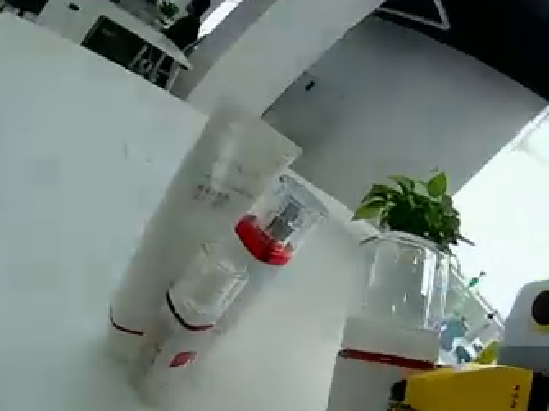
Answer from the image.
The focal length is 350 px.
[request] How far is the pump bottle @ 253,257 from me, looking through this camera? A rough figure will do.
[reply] 22 cm
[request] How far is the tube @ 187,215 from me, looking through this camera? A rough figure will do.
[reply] 18 cm
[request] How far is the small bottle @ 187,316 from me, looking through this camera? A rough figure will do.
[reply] 18 cm
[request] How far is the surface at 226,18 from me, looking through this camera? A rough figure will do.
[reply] 275 cm
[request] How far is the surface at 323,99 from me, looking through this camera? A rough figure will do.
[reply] 336 cm
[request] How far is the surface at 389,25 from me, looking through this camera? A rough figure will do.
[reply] 330 cm
